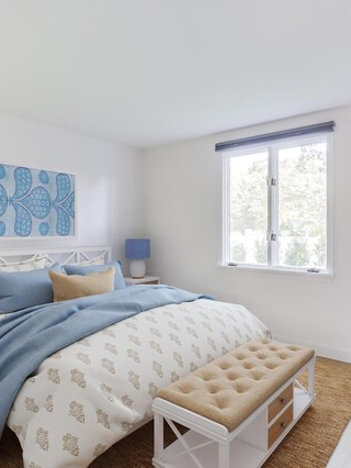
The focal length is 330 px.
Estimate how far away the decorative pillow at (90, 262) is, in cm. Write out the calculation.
Edge pixels: (72, 264), (103, 255)
Physical size ≈ 36.8 cm
Size in the image = √((103 − 72)² + (264 − 255)²) = 32 px
Depth = focal length × physical size ÷ size in the image = 330 × 36.8 ÷ 32 = 379.5 cm
